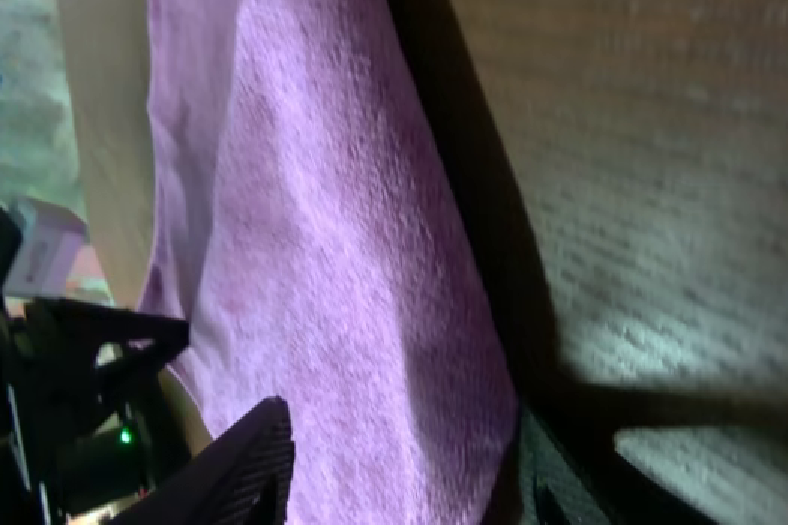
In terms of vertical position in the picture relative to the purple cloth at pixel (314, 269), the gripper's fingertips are further down.
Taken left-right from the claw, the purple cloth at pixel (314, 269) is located 0.026m left.
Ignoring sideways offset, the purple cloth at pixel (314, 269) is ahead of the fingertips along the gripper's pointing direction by 0.064m.
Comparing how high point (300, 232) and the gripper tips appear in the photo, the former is higher.
